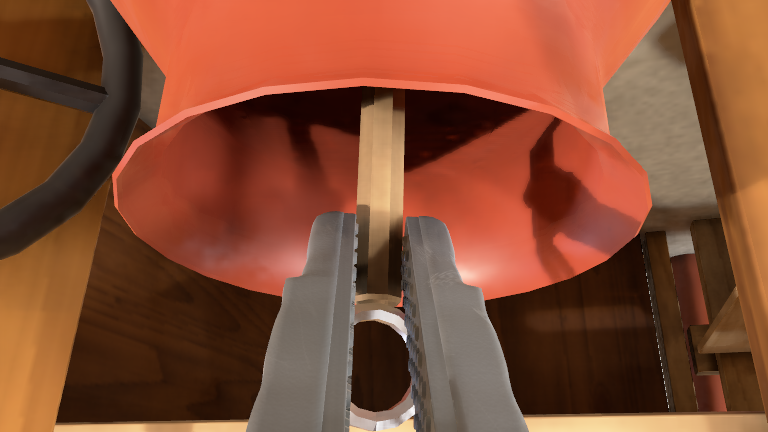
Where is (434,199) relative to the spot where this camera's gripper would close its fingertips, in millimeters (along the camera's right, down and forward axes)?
(23, -14, 98)

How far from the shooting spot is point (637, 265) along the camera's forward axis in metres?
1.261

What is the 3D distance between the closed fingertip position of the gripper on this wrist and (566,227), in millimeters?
79

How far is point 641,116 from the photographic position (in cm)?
90.2

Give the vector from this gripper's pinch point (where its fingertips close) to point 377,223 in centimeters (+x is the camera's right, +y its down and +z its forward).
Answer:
(0.0, -0.5, -0.2)

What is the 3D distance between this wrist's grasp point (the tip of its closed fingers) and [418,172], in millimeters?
119

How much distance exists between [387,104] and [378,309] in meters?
0.059

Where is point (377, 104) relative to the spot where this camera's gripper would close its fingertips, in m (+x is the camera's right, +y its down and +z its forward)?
(-0.001, -0.040, 0.011)

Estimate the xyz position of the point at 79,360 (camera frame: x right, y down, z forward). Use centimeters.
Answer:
(-37.8, 18.0, 76.6)

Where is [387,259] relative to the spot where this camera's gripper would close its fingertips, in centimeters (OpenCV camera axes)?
(0.2, 0.4, -0.6)

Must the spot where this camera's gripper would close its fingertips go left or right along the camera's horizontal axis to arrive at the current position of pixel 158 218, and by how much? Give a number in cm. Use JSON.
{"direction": "left", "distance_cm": 7.0}

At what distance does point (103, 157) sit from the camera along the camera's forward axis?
34.9cm

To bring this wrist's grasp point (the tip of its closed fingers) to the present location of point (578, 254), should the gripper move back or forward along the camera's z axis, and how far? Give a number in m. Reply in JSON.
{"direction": "forward", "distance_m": 0.045}

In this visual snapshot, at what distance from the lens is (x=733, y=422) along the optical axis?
0.316 meters

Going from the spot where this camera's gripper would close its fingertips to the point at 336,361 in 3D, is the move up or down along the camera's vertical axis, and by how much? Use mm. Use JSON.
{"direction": "down", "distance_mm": 17}

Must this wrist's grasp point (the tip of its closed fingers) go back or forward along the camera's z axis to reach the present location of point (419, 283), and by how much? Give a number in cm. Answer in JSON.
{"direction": "back", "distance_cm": 3.7}

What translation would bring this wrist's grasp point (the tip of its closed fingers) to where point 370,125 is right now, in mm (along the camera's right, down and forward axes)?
(-3, -33, 9)

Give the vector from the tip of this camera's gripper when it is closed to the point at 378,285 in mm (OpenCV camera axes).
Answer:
(0, 11, -8)
